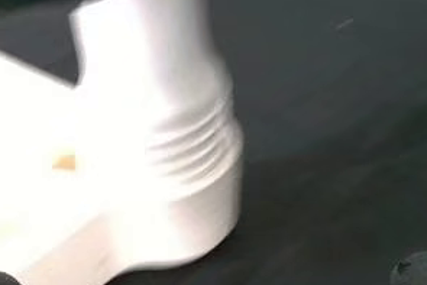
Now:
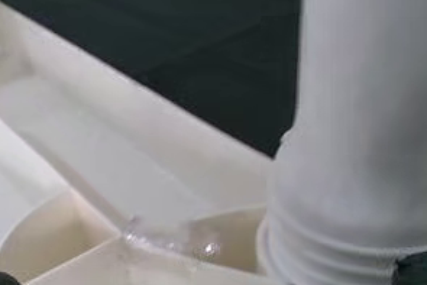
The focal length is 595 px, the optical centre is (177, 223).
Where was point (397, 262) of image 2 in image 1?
on the gripper
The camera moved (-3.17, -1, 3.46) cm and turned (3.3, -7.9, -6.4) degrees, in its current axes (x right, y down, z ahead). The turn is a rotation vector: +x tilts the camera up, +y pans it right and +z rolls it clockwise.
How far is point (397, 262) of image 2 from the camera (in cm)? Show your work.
Same point in image 1: it moves with the camera, so can't triangulate
Depth by eye ≈ 10.4 cm
